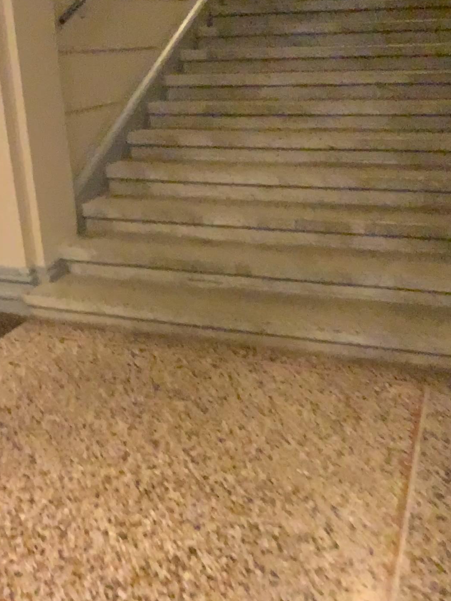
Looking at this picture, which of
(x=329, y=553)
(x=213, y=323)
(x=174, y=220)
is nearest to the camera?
(x=329, y=553)

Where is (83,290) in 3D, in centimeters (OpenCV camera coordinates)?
(-74, -5, 358)

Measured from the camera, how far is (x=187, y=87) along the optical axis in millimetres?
4891

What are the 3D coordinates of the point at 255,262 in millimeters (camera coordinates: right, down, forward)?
(152, -197, 3585)

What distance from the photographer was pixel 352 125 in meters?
4.23

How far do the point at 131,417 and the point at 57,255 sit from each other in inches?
55.2

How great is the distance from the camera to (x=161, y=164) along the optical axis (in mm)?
4291

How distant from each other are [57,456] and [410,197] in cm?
233

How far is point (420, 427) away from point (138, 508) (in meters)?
1.09

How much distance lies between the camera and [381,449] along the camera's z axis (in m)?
2.43

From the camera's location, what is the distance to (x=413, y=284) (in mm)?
3298

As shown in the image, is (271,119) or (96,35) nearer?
(96,35)

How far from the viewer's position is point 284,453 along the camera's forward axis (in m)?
2.43

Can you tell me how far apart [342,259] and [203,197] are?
0.96 metres

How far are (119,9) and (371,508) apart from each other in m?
3.39

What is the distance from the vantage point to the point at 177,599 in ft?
5.87

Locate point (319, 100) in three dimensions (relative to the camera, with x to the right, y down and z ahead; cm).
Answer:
(60, -128, 449)

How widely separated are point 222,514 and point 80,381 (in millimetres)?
1091

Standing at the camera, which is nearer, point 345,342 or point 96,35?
point 345,342

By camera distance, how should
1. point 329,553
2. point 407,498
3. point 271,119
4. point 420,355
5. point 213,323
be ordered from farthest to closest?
point 271,119, point 213,323, point 420,355, point 407,498, point 329,553

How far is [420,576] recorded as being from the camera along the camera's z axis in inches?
73.0

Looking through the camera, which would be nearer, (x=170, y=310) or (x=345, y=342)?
(x=345, y=342)

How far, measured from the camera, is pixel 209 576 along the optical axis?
1865 mm
